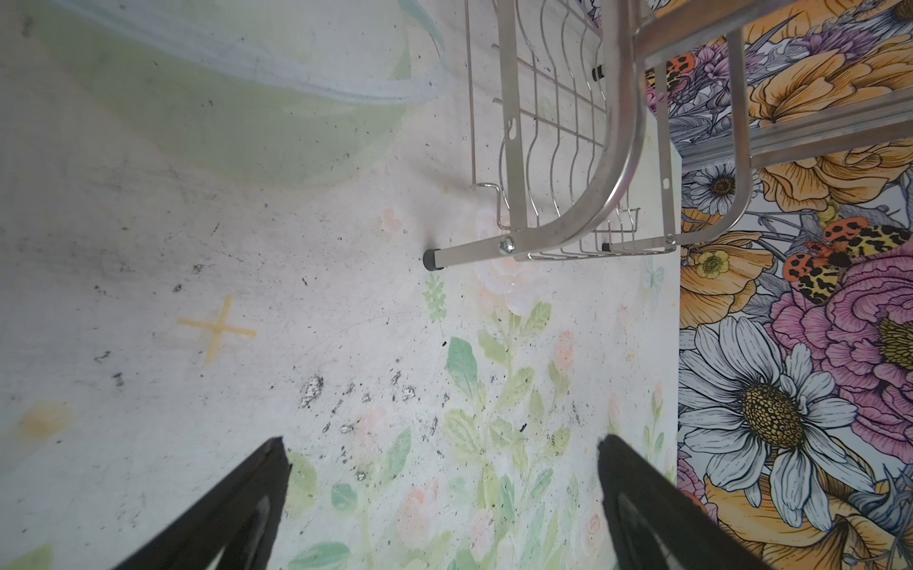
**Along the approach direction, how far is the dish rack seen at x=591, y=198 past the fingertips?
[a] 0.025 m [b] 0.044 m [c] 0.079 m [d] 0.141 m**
c

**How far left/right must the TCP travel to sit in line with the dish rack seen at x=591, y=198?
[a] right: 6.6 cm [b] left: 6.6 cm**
a

